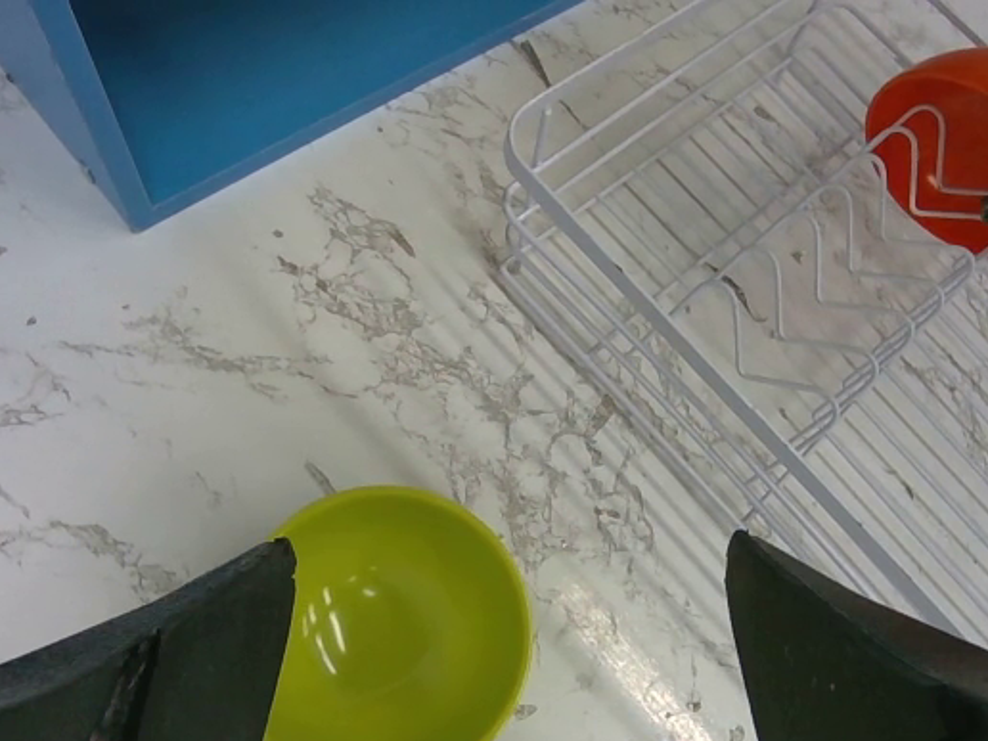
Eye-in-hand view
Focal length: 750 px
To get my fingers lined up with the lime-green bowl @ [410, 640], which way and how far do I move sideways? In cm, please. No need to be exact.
4 cm left
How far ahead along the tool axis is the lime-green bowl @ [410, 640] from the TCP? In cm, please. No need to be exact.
7 cm
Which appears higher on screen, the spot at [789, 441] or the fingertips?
the spot at [789, 441]
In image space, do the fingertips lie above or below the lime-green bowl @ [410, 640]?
above
